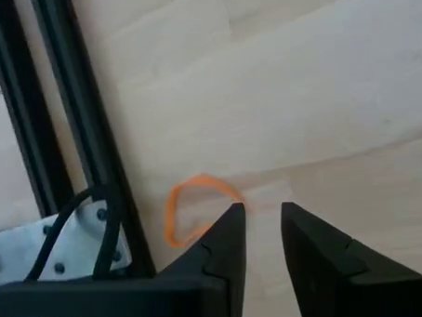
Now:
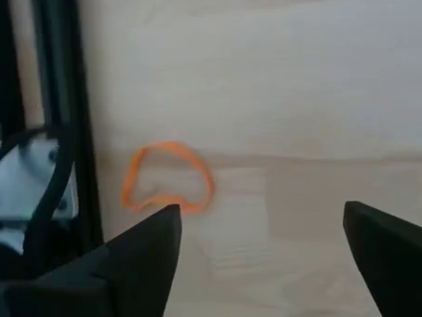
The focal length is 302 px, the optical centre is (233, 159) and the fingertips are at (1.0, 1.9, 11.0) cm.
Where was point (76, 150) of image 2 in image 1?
[120, 202]
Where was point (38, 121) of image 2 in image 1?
[83, 187]
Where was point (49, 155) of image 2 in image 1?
[97, 214]
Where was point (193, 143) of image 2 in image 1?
[218, 173]
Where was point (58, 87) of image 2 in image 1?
[93, 154]
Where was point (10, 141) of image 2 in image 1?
[65, 210]
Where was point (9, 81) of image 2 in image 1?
[54, 160]
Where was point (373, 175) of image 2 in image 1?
[391, 157]
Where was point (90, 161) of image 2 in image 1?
[133, 212]
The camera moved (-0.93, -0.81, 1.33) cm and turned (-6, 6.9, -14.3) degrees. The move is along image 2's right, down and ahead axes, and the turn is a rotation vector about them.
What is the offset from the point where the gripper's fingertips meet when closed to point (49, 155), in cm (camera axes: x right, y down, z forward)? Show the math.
In image 1: (97, 214)
Lens distortion: small
Without the rotation = (97, 214) rotated by (6, -6.9, 14.3) degrees = (46, 143)
Parallax in y = 143 − 155 = -12 px
Pixels from centre = 143 − 159 = -16 px
Depth = (focal length × move down − pixels from centre × move ahead) ÷ parallax = (302 × (-0.81) − (-16) × 1.33) ÷ (-12) = (-244.62 − (-21.28)) ÷ (-12) = -223.34 ÷ (-12) = 18.6 cm
Right of the camera = (x − centre x) × depth ÷ focal length = (49 − 233) × 18.6 ÷ 302 = -11.3 cm
Down from the camera = (y − centre y) × depth ÷ focal length = (155 − 159) × 18.6 ÷ 302 = -0.2 cm
Offset = (right, down, depth) − fingertips = (-11.3, -0.2, 18.6) − (1.0, 1.9, 11.0) = (-12.3, -2.1, 7.6) cm
If I closed now, would that point be between the fingertips? no
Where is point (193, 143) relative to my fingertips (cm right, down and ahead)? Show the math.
In image 1: (218, 173)
Lens distortion: small
Without the rotation = (218, 173) rotated by (6, -6.9, 14.3) degrees = (182, 133)
Parallax in x = 182 − 193 = -11 px
Pixels from centre = 182 − 233 = -51 px
Depth = (focal length × move right − pixels from centre × move ahead) ÷ parallax = (302 × (-0.93) − (-51) × 1.33) ÷ (-11) = (-280.86 − (-67.83)) ÷ (-11) = -213.03 ÷ (-11) = 19.4 cm
Right of the camera = (x − centre x) × depth ÷ focal length = (193 − 233) × 19.4 ÷ 302 = -2.6 cm
Down from the camera = (y − centre y) × depth ÷ focal length = (143 − 159) × 19.4 ÷ 302 = -1.0 cm
Offset = (right, down, depth) − fingertips = (-2.6, -1.0, 19.4) − (1.0, 1.9, 11.0) = (-3.6, -2.9, 8.4) cm
If I closed now, would that point be between the fingertips? no
